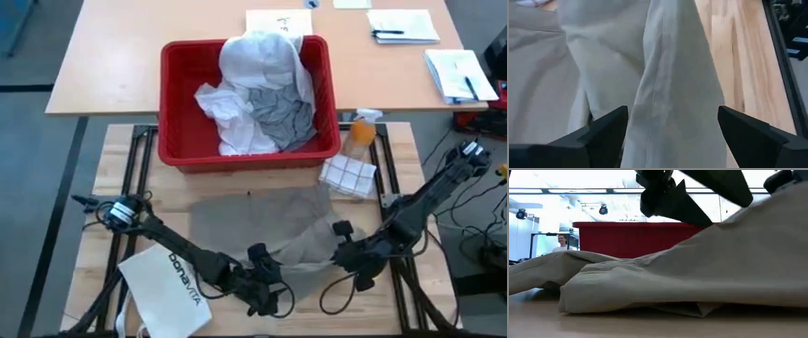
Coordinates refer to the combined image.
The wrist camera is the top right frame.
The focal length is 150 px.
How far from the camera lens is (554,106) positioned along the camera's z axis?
20.5 cm

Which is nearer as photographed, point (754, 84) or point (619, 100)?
point (619, 100)

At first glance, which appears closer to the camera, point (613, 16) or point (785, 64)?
point (613, 16)

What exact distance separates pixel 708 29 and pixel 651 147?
0.804ft

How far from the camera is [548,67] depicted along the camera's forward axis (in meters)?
0.237

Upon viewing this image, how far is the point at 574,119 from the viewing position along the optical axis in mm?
193

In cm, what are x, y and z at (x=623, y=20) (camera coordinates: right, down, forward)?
(-4.1, -7.5, 17.2)

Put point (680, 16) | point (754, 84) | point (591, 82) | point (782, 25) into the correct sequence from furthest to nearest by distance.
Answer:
point (782, 25) → point (754, 84) → point (591, 82) → point (680, 16)

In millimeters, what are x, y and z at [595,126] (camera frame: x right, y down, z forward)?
(-30, 19, 72)

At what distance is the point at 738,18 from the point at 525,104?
38.9 centimetres

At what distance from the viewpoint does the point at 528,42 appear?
10.38 inches

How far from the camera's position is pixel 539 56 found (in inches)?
9.77

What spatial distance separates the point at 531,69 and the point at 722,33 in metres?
0.328

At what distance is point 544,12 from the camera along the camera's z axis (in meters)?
0.304

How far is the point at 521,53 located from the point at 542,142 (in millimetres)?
167

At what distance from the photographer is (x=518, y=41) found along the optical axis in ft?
0.868

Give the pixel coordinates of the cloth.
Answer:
(672, 93)

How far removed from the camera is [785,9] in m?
0.365
